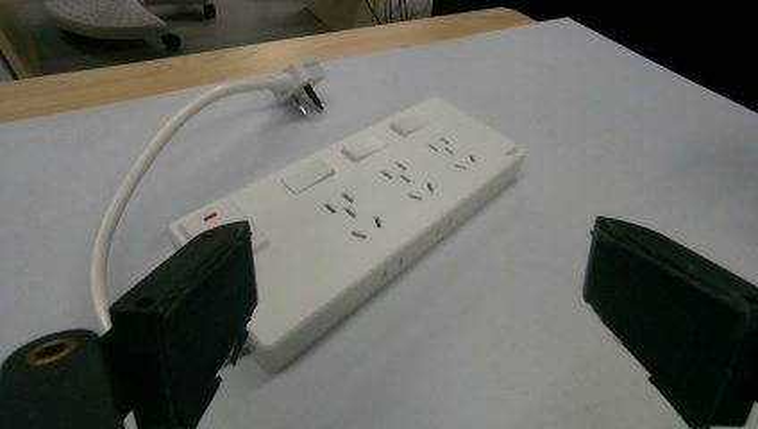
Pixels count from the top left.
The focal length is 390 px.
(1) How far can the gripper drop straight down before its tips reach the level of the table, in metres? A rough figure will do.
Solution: The drop is 0.09 metres.
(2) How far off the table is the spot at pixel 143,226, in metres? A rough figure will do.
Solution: Its height is 0.00 metres.
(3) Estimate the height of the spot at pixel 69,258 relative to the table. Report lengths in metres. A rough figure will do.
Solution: It's 0.00 metres up.
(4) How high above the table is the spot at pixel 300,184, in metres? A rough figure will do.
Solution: Its height is 0.03 metres.
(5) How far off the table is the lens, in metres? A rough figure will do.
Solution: It's 0.18 metres up.
